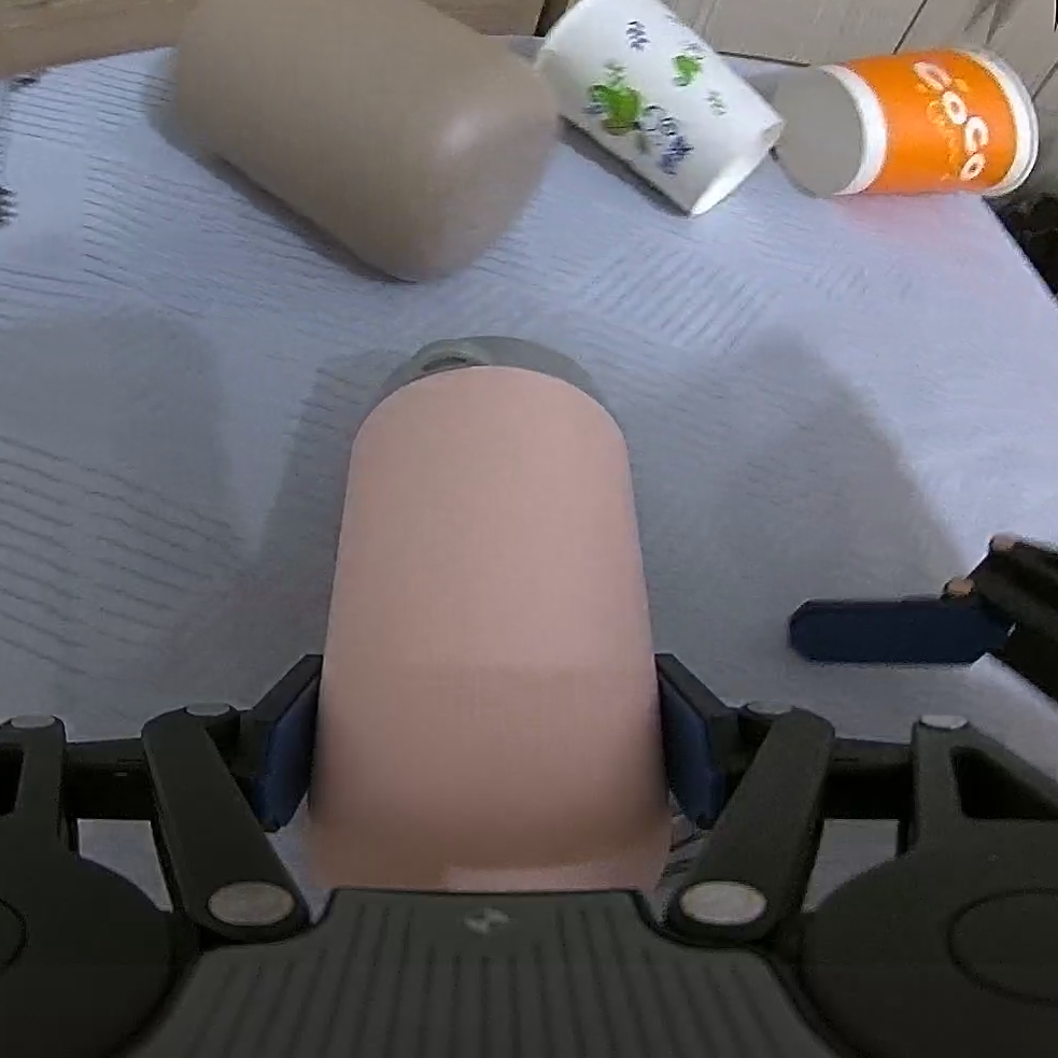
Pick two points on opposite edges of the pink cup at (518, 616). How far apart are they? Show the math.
Real span ≈ 5.5 cm
Edges: (328, 616), (649, 616)
Span in pixels = 649 - 328 = 321 px
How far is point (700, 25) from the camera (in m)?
0.616
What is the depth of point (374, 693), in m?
0.118
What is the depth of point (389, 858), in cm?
10.4
